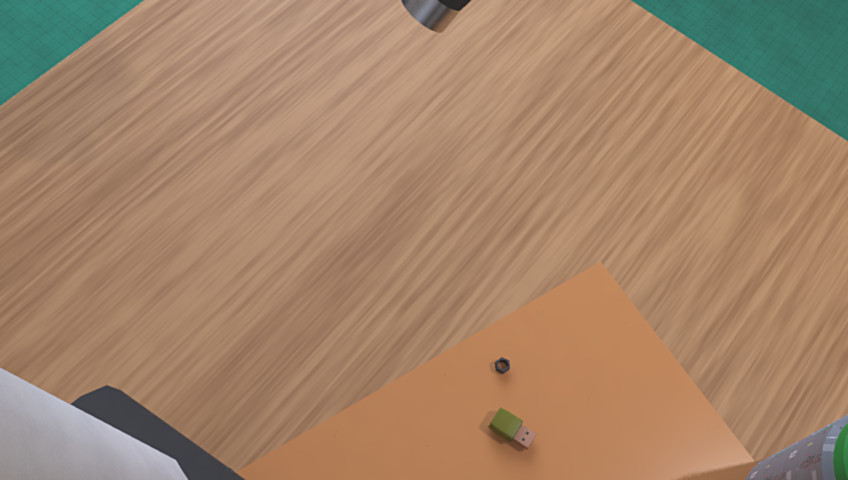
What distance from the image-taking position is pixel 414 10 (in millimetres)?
480

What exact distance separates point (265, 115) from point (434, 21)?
0.877ft

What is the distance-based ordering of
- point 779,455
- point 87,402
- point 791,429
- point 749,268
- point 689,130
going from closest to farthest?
point 87,402 < point 779,455 < point 791,429 < point 749,268 < point 689,130

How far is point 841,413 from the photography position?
65.7cm

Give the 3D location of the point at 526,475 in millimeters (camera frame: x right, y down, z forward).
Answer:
(69, 158, 607)

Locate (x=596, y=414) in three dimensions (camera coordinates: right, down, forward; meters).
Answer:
(0.121, 0.122, 0.633)

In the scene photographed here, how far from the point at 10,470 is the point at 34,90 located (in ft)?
1.84

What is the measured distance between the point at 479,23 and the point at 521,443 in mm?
371

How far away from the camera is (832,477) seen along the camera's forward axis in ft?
1.67

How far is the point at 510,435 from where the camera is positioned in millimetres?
608

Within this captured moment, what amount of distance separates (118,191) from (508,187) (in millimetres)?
296

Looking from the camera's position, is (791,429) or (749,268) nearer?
(791,429)

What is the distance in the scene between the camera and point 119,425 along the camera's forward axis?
42.4cm

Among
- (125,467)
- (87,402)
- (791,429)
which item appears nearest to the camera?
(125,467)

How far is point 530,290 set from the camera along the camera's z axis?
67.2 cm

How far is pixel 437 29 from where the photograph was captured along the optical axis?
0.49m

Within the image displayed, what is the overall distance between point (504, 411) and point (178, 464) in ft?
0.85

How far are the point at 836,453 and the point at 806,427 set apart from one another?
0.15 m

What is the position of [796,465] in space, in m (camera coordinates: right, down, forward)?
(0.225, 0.136, 0.545)

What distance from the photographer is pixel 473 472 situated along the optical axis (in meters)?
0.60

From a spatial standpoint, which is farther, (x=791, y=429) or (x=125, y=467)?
(x=791, y=429)

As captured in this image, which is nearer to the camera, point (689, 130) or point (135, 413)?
point (135, 413)

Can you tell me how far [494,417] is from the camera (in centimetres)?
61.3
